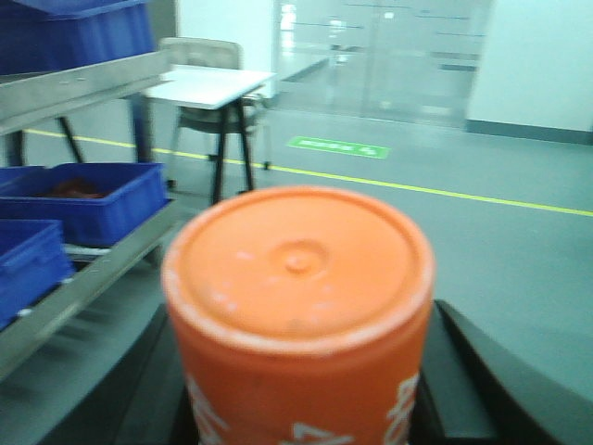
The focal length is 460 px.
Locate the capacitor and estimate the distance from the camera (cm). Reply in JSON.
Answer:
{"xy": [296, 288], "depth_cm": 7.4}

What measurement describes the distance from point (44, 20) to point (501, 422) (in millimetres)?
1269

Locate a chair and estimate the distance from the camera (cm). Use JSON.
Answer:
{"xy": [190, 51], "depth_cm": 231.0}

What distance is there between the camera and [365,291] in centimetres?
7.4

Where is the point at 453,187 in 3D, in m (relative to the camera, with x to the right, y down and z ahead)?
(0.941, -0.112, 2.760)

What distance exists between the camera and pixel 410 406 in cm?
8.1

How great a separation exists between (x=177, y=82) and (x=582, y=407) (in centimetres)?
182.8

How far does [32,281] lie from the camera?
1210 millimetres

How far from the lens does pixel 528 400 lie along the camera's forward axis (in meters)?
0.068

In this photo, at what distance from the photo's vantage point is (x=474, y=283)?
1.896 m

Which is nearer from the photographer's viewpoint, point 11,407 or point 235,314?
point 235,314

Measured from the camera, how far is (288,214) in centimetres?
8.7

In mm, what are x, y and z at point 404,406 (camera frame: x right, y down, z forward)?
(18, 34, 78)

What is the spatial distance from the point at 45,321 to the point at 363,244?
1.377 m

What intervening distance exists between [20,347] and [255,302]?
134.6 cm

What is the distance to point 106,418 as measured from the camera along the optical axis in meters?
0.070

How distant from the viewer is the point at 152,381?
0.081 metres

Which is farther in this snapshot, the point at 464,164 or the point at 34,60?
the point at 464,164

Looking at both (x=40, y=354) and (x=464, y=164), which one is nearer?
(x=40, y=354)
